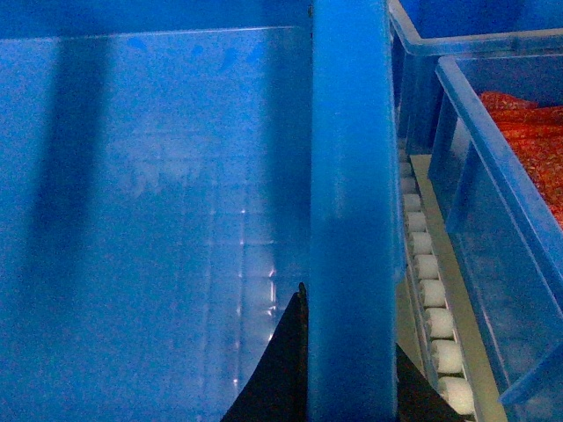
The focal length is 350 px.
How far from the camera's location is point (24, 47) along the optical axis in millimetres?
283

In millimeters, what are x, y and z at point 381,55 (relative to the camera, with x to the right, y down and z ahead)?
(19, -34, 72)

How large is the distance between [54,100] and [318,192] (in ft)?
0.95

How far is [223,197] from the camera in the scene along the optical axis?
0.793 feet

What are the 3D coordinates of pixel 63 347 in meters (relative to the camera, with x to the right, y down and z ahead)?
(-0.140, 0.081, 0.219)

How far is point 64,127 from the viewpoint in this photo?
26.4cm

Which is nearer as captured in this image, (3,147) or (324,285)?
(324,285)

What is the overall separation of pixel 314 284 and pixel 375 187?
0.02 m

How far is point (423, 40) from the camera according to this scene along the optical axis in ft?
1.47

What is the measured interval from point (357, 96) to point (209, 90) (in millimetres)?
217

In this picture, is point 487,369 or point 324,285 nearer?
point 324,285

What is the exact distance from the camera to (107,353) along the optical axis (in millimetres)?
216

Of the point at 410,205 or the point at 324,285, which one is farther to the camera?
the point at 410,205

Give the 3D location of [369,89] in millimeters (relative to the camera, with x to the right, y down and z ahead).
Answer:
(17, -26, 70)

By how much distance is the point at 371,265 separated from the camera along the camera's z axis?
64 millimetres

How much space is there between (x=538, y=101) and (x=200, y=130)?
398 millimetres

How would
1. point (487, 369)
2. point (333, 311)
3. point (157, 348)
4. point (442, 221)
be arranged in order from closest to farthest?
point (333, 311) → point (157, 348) → point (487, 369) → point (442, 221)

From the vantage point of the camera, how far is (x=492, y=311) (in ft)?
1.07

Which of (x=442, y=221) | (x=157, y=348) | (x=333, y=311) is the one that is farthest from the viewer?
(x=442, y=221)

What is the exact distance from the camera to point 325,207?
0.07 metres

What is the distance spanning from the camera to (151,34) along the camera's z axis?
279 millimetres

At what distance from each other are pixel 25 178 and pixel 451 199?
1.352 feet

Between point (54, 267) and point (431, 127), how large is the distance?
1.452 feet
